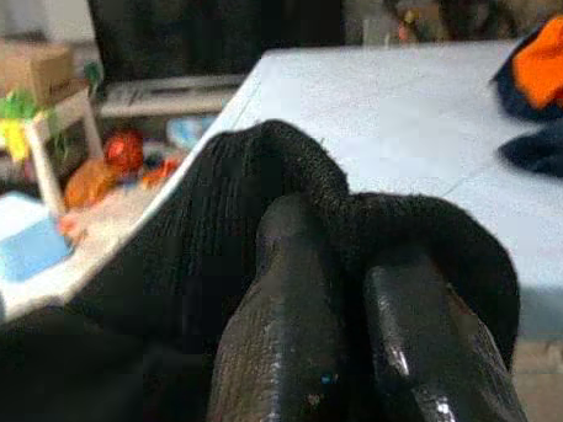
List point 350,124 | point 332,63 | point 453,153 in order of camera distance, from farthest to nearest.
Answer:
point 332,63 > point 350,124 > point 453,153

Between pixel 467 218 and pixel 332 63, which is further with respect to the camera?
pixel 332 63

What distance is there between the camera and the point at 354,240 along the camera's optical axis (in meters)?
0.07

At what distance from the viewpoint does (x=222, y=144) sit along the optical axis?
11.2 centimetres

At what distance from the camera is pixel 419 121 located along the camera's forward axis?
0.53 meters

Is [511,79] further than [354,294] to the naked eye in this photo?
Yes

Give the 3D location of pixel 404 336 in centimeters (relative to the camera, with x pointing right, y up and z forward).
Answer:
(1.5, -1.5, 6.1)

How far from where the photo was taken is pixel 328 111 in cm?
60.3

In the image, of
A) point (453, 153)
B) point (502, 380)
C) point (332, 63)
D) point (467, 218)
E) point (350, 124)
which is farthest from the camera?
point (332, 63)

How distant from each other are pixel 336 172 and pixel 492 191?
31.6 centimetres

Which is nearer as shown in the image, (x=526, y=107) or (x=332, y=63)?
(x=526, y=107)

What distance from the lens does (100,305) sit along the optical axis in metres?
0.12

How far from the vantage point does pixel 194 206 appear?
4.43 inches

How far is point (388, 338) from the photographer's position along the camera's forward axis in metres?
0.06

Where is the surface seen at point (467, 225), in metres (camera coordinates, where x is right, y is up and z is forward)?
(0.032, -0.002, 0.083)

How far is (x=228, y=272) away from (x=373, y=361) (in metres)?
0.05

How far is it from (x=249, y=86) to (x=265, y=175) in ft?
2.21

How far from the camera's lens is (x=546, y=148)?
385mm

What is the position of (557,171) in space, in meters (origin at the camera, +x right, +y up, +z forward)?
(0.216, 0.031, 0.378)

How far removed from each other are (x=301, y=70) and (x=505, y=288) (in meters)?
0.77

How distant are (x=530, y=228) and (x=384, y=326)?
0.30m

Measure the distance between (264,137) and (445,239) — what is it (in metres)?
0.04

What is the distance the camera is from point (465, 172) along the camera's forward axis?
0.41 meters
